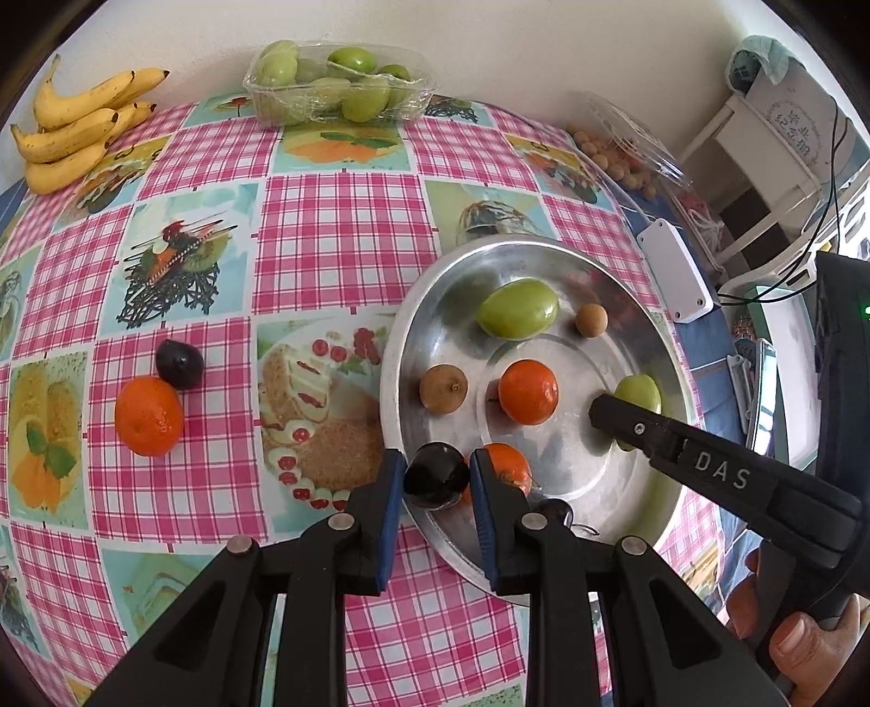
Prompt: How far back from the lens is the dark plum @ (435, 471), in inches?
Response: About 4.6 in.

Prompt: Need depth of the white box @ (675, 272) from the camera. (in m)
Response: I'd estimate 0.280 m.

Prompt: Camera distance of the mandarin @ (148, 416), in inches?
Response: It's 4.4 in away.

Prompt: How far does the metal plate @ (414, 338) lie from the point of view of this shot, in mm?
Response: Close to 169 mm.

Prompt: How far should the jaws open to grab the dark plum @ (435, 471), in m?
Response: Around 0.023 m, I'd say.

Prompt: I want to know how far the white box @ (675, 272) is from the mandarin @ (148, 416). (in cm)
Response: approx 44.7 cm

